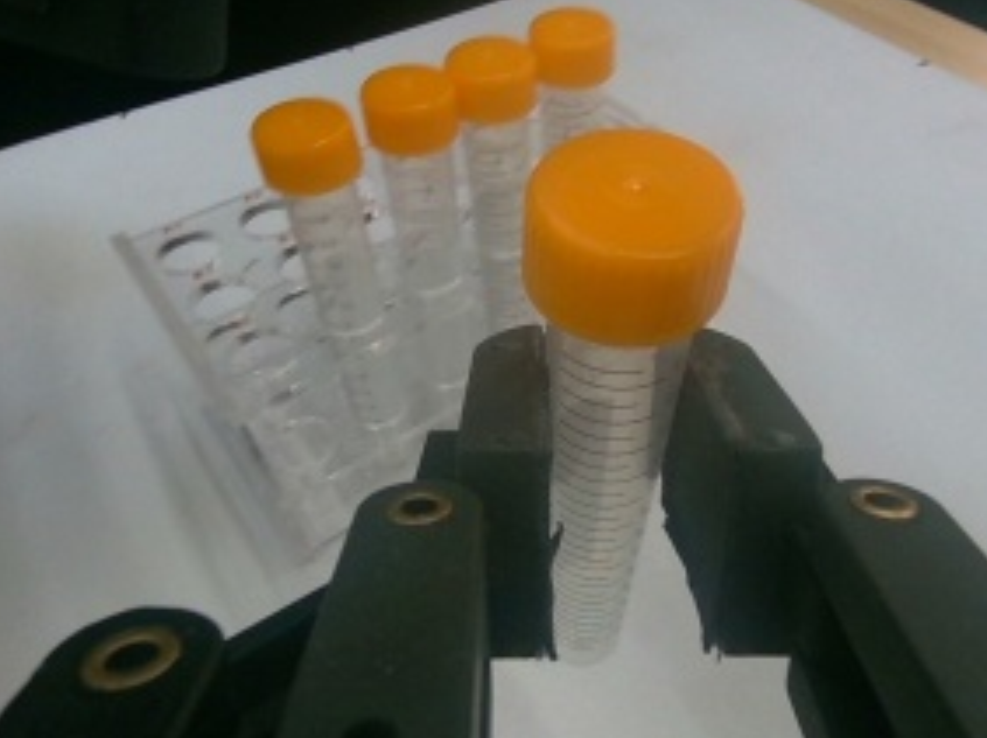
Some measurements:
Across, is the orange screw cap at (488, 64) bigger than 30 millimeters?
no

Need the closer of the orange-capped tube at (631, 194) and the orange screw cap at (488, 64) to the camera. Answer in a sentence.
Between the orange-capped tube at (631, 194) and the orange screw cap at (488, 64), the lens is nearest to the orange-capped tube.

